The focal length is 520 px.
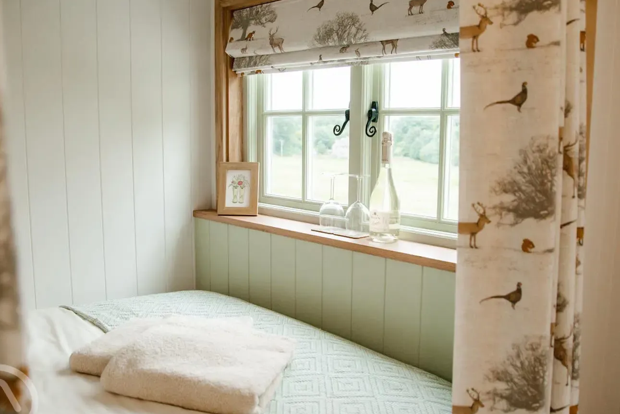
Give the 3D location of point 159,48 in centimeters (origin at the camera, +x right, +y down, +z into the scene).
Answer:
(-68, -72, 239)

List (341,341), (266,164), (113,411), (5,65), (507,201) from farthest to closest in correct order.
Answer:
(266,164) > (341,341) > (113,411) > (507,201) > (5,65)

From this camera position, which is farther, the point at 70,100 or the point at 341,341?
the point at 70,100

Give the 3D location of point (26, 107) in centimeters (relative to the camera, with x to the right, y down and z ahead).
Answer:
(-110, -38, 203)

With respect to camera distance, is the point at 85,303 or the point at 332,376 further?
the point at 85,303

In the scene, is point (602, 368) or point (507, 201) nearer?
point (507, 201)

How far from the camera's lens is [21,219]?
2.06 m

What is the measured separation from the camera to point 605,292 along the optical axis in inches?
49.5

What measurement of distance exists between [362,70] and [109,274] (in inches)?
55.0

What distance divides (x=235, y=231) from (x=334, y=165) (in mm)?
560

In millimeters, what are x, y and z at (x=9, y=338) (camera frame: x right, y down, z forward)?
(-209, 91, 364)

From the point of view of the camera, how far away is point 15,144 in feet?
6.58

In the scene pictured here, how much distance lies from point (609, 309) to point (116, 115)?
6.49ft

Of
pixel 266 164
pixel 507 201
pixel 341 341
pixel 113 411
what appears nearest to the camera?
pixel 507 201

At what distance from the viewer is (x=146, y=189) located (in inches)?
94.5

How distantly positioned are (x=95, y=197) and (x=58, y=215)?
0.54ft

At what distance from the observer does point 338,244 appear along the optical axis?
1.91 meters

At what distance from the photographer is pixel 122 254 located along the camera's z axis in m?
2.35

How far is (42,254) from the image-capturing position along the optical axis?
2119mm

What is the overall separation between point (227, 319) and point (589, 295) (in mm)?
1046

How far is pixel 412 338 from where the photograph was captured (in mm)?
1680

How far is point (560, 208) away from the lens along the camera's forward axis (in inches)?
37.6

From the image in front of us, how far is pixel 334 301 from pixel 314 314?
13cm
